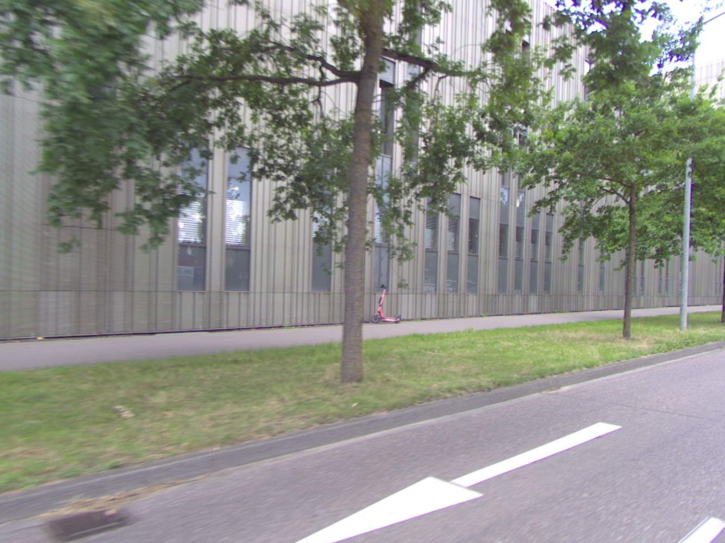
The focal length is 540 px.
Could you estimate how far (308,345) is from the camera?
419 inches

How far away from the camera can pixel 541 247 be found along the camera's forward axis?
25.1m

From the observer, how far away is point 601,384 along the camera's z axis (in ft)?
28.4

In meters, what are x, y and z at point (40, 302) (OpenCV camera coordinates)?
(-6.58, 0.61, 10.58)

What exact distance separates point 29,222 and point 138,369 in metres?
4.60

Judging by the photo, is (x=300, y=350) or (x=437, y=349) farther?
(x=437, y=349)

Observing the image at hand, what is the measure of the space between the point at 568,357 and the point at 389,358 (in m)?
3.32

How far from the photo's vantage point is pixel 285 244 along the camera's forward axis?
590 inches

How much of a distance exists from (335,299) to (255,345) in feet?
18.1

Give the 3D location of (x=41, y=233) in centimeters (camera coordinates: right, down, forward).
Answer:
(-654, -76, 1058)

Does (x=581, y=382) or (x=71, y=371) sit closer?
(x=71, y=371)

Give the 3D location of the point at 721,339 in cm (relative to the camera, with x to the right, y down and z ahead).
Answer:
(964, 179, 1527)

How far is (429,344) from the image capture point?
11.9 m

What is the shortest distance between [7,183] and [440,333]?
33.2 ft

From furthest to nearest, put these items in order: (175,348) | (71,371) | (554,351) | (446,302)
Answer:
1. (446,302)
2. (554,351)
3. (175,348)
4. (71,371)

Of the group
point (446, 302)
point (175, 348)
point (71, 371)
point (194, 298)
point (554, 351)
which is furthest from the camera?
point (446, 302)

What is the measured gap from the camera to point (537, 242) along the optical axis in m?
25.2

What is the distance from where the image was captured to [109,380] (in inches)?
288

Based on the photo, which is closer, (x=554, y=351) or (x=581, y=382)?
(x=581, y=382)

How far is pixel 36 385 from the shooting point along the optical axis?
6740 mm

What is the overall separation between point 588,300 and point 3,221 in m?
26.5

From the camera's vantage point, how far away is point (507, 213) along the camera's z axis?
23120 mm

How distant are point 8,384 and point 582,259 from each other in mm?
26397
